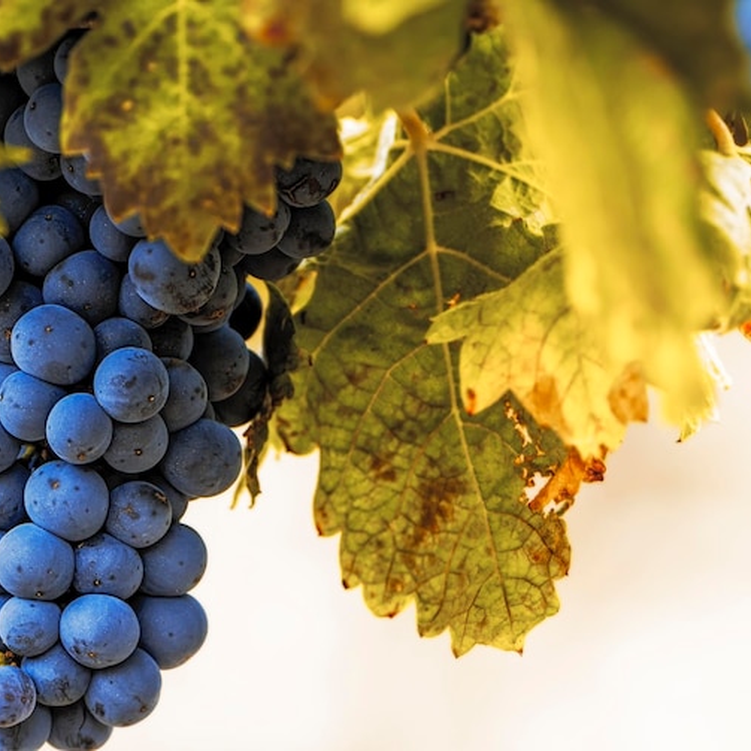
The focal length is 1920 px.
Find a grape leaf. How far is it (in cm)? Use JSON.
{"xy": [405, 387], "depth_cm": 37.4}
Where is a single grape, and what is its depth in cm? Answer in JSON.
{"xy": [54, 345], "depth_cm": 32.5}
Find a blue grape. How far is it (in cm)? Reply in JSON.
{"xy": [172, 276], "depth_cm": 31.6}
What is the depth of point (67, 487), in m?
0.328
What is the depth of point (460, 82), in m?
0.366
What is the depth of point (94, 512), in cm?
33.0
